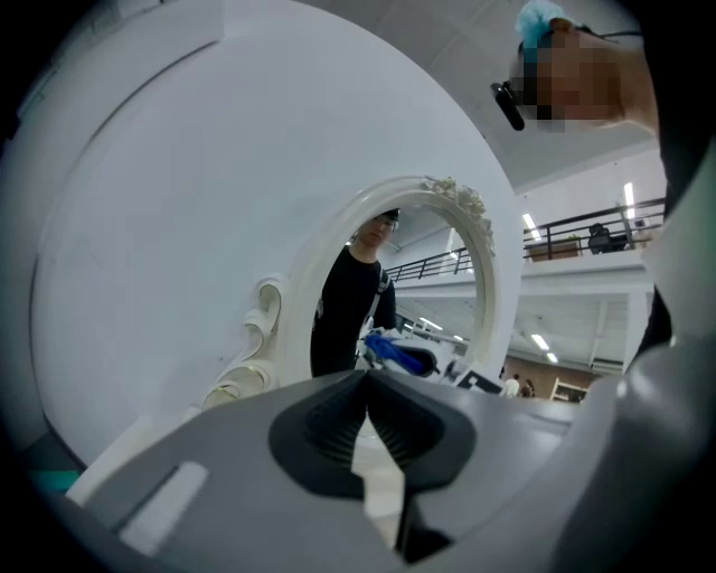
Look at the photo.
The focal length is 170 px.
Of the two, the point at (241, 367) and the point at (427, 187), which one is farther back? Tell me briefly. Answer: The point at (427, 187) is further away.
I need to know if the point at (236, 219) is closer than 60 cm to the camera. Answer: Yep.
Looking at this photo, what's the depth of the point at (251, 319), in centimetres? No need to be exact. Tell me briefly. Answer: That's 22 cm.
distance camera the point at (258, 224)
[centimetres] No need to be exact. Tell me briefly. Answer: The point at (258, 224) sits about 24 cm away.
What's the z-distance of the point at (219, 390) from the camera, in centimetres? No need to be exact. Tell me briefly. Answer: Around 19 cm.
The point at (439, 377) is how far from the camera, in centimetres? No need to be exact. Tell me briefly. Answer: The point at (439, 377) sits about 23 cm away.
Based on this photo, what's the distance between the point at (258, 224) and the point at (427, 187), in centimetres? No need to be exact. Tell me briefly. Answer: The distance is about 35 cm.
